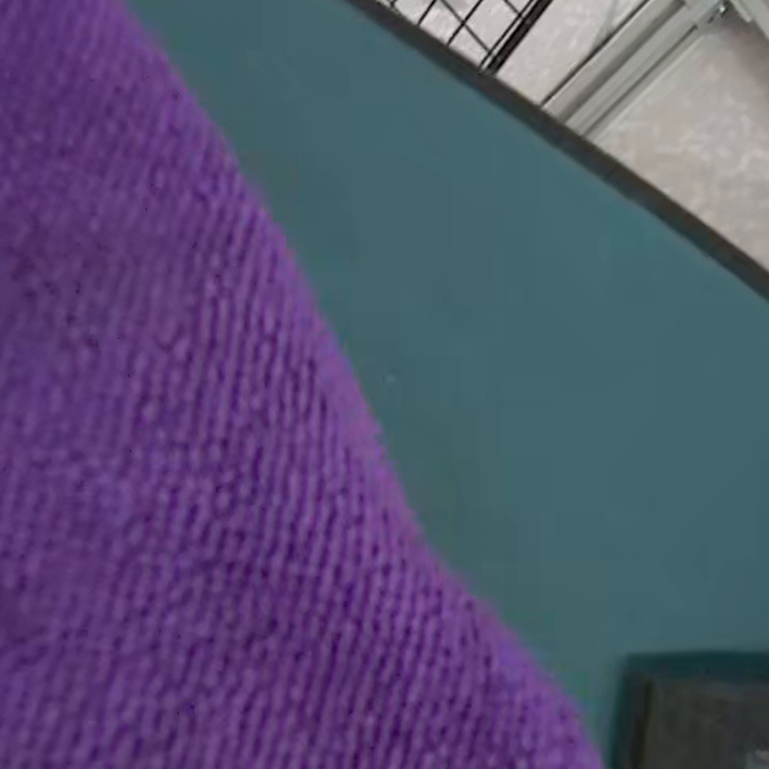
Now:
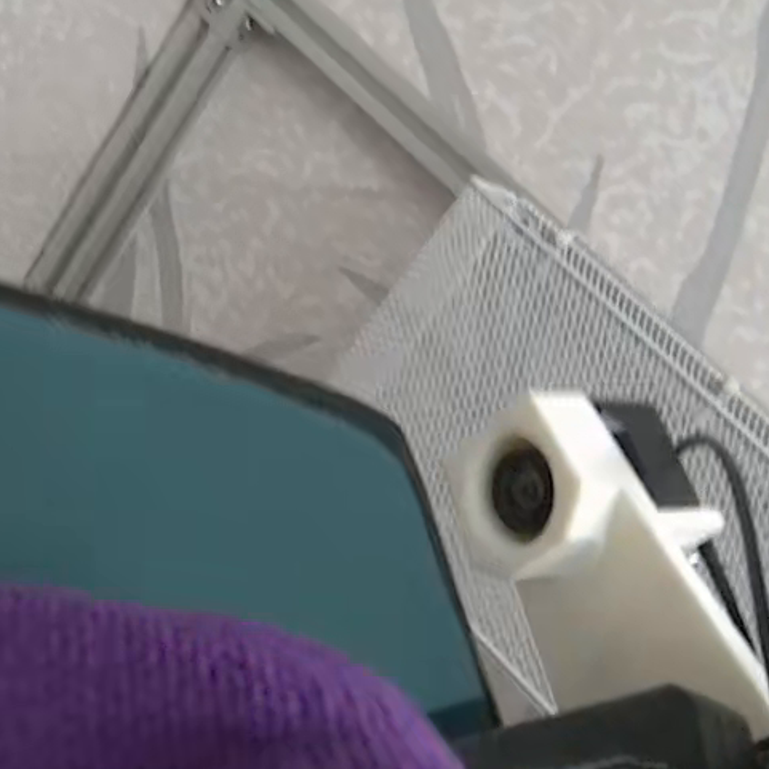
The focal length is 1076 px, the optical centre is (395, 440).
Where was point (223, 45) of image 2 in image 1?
[691, 23]
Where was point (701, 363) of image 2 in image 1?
out of view
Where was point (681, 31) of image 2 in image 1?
out of view
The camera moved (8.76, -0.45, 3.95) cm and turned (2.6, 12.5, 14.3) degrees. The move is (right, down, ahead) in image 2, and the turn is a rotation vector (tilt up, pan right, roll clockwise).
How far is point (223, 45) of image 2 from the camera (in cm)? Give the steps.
Match in image 1: (691, 23)
Lens distortion: small, but non-square pixels can throw off triangulation
Depth ≈ 72.6 cm
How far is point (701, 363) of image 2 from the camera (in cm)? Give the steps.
Match in image 1: out of view, so can't triangulate
Depth ≈ 61.7 cm
